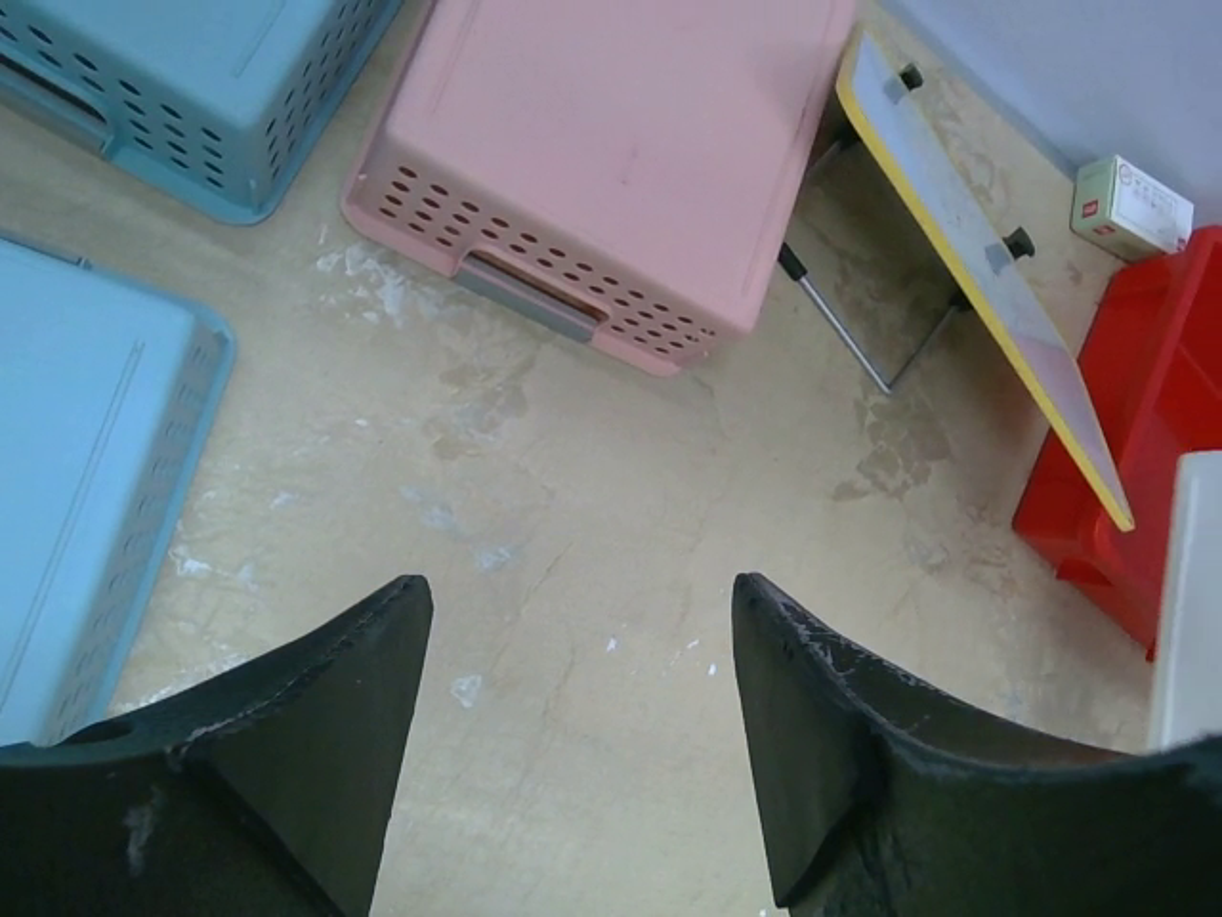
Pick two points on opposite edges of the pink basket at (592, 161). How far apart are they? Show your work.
Real size ≈ 19.6 cm
Edges: (399, 73), (793, 200)
Size in the image = sqrt((793 - 399)^2 + (200 - 73)^2) = 414 px
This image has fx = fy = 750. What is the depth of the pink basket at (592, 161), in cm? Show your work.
Distance = focal length * real size / size in the image = 750 * 19.6 / 414 = 35.5 cm
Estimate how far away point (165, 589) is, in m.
0.330
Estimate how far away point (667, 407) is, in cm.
44.2
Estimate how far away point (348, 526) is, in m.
0.364
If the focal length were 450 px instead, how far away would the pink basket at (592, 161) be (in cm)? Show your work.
Distance = focal length * real size / size in the image = 450 * 19.6 / 414 = 21.3 cm
